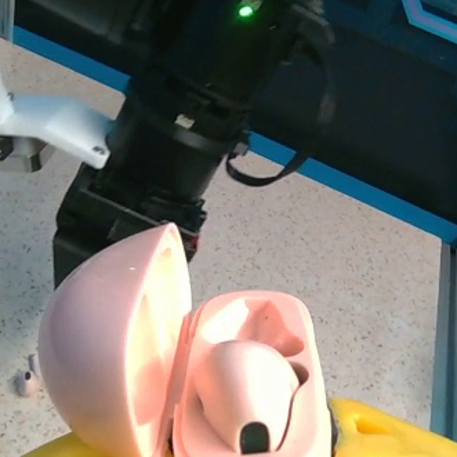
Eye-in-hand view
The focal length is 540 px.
**Question:** For the lid to have a larger x coordinate than the pale pink earbud located at [246, 384], which way must the x-axis increase across the image: right or left?
**Answer:** left

**Question:** If the robot exchanged the positions of the pale pink earbud located at [246, 384] and the lid, would the pale pink earbud located at [246, 384] appear on the left or right of the lid?
**Answer:** left

